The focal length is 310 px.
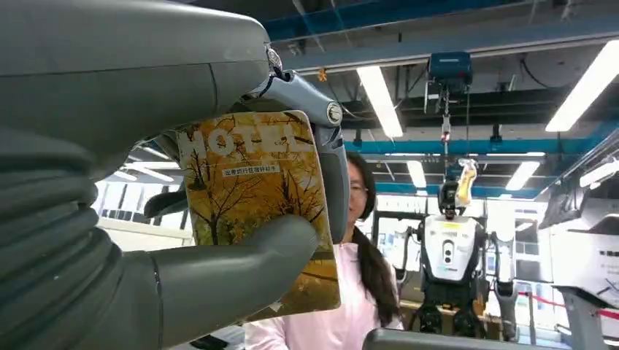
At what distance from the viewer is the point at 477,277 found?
5.382 ft
